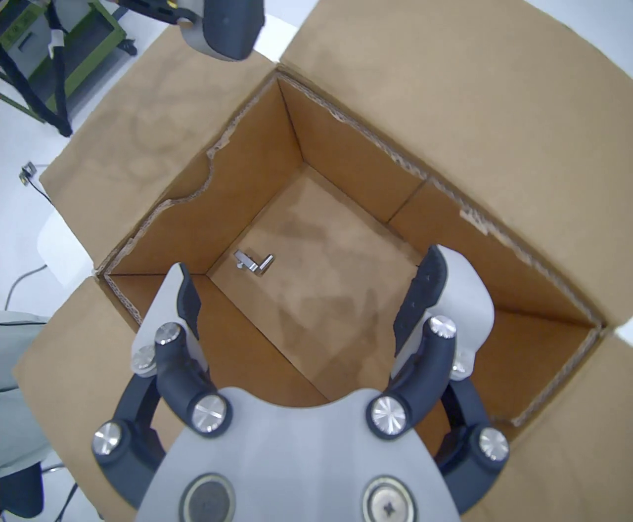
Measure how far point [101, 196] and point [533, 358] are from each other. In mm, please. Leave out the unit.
371
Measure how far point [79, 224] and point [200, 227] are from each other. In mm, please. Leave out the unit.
102
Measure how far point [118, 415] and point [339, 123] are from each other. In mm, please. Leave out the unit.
204
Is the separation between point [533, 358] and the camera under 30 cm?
yes
